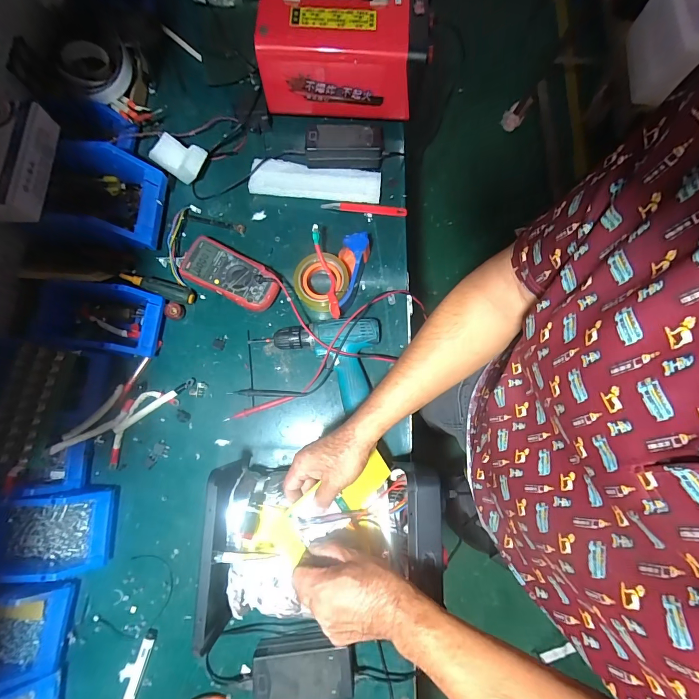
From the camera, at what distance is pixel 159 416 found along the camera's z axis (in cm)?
62.2

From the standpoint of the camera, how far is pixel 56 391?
55.4 cm

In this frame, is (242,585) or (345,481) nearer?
(345,481)

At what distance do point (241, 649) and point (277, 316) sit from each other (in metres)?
0.559

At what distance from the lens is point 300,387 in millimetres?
646

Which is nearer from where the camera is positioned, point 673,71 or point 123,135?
point 123,135

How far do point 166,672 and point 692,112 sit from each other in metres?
0.864

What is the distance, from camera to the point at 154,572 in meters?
0.590

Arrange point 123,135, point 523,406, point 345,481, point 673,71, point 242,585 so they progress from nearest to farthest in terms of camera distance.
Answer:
point 523,406, point 345,481, point 242,585, point 123,135, point 673,71

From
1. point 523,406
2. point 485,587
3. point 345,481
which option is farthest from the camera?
point 485,587

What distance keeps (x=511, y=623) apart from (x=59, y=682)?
120.7cm

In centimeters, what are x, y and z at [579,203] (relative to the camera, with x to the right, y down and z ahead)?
(17.0, -10.8, 26.2)

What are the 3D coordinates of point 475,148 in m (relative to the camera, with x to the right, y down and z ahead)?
(0.594, -0.949, 1.670)

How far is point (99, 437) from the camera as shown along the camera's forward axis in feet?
1.990

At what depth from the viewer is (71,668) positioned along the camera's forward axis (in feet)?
1.808

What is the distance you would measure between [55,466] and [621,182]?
820 millimetres

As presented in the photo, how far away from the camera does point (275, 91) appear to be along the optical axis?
2.209ft

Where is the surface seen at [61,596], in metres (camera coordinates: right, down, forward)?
(-0.434, 0.371, 0.534)

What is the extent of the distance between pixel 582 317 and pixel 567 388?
0.157ft

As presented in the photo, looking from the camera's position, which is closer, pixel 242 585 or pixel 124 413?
pixel 242 585

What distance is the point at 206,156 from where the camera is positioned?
2.188 feet

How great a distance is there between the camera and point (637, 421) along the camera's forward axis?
0.188 meters

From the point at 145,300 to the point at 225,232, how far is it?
0.198 meters
